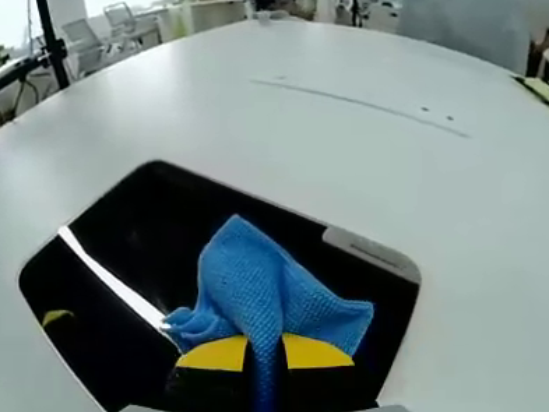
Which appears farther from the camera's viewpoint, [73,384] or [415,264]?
[415,264]

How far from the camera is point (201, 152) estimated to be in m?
0.258

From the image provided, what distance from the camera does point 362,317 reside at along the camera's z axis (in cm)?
11.9

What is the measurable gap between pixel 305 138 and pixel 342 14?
532.4 centimetres

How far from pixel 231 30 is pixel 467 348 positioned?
0.922m

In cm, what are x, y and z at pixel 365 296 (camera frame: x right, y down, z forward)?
(4.9, 4.8, 14.6)

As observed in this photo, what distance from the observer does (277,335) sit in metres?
0.106

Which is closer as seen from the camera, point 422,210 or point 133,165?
point 422,210

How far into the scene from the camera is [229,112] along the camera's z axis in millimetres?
318

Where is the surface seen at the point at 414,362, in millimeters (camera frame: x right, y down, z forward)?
(72, 78, 121)

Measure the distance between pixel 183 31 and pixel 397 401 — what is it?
4343 mm

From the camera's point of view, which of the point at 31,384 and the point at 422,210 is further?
the point at 422,210

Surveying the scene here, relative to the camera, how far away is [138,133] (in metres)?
0.297

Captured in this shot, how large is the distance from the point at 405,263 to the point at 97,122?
1.284ft

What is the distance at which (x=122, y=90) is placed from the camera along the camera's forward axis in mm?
427

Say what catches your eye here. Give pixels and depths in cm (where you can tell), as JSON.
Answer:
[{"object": "mirror", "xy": [134, 268]}, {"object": "big white table", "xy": [372, 157], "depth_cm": 24.7}, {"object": "blue cloth", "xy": [267, 296], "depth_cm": 11.7}]

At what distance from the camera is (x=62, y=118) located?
1.221ft

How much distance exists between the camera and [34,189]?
0.765 ft
